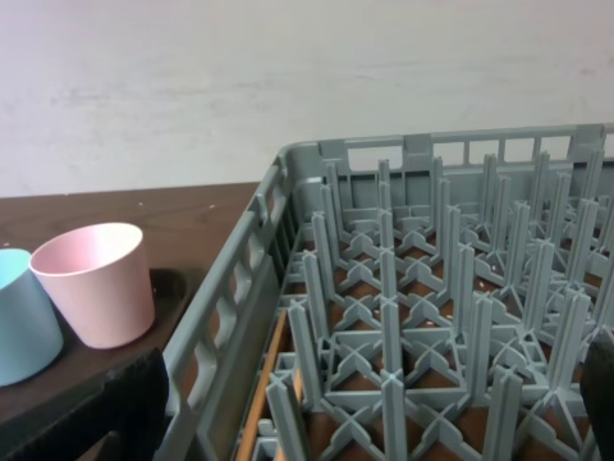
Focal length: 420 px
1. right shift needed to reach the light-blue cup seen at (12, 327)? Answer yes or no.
no
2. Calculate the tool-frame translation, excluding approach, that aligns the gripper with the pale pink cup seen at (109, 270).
left: 19.1 centimetres, down: 8.1 centimetres
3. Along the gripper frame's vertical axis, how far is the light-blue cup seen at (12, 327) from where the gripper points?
down: 11.5 centimetres
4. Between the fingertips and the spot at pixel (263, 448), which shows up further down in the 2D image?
the spot at pixel (263, 448)
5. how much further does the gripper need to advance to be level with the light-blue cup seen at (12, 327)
about 16.4 centimetres
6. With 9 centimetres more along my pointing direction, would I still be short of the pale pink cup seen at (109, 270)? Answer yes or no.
yes
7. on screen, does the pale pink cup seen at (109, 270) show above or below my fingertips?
above
